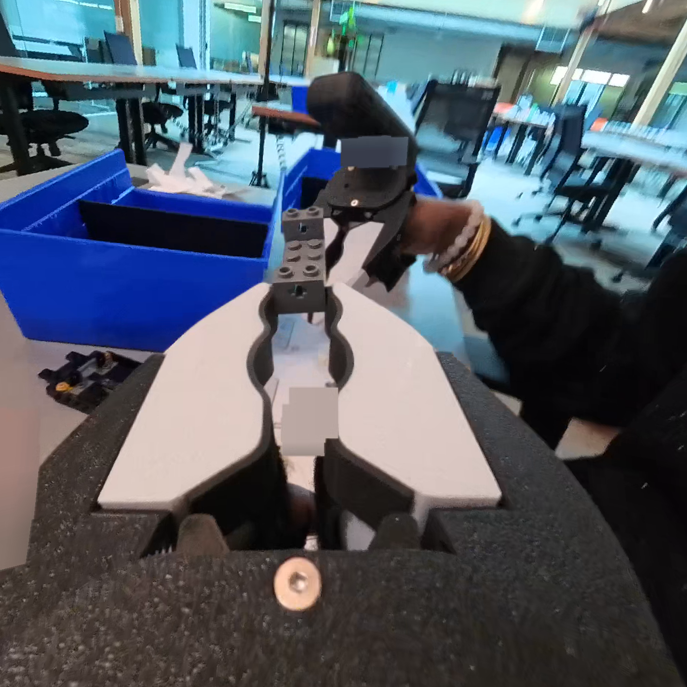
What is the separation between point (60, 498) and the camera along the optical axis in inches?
2.42

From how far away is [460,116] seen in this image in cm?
236.6

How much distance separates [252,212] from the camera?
0.503m

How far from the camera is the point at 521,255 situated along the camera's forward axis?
0.365 m

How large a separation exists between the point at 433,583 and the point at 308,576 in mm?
16

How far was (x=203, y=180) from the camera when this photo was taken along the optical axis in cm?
73.1

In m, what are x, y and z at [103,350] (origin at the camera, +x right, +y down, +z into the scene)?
(-0.201, 0.004, 0.303)

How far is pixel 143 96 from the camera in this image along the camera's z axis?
2465 mm

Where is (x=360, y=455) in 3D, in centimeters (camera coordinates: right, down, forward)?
(0.2, 2.0, 7.3)

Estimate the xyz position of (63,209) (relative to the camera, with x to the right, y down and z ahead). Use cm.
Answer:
(-26.6, -12.8, 33.0)

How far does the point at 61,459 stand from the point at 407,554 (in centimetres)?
6.1

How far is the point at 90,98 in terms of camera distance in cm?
201.3

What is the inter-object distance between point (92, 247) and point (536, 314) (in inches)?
14.52

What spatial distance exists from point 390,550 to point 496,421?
0.117 ft

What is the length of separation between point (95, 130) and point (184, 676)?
5.474 m

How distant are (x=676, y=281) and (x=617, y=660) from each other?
0.393m

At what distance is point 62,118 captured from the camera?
221.4cm

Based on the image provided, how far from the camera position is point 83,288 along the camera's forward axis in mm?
266
